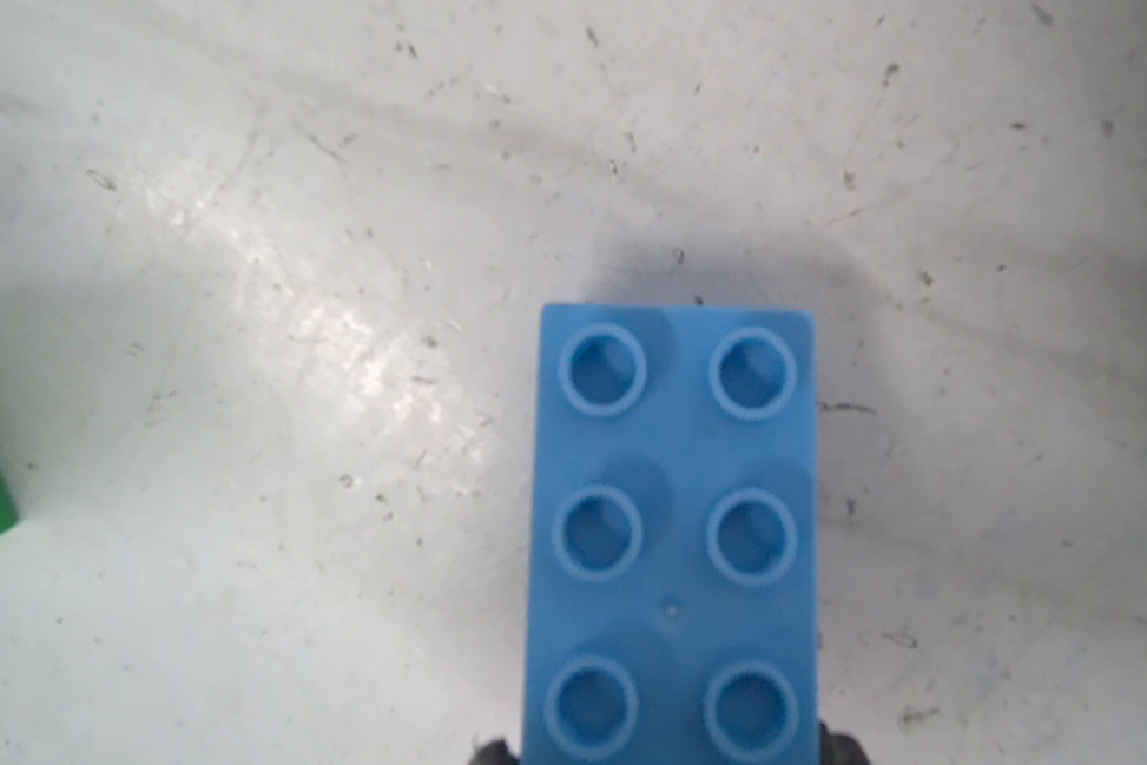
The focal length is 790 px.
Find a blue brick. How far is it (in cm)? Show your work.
Pixel: (668, 651)
Opposite edges: (528, 629), (817, 635)
Apparent span = √((817 − 528)² + (635 − 629)²) = 289 px
Real span ≈ 3.1 cm
Distance from the camera = focal length × real span ÷ apparent span = 790 × 3.1 ÷ 289 = 8.5 cm
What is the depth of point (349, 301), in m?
0.108
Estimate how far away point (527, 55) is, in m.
0.102
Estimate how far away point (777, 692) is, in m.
0.085
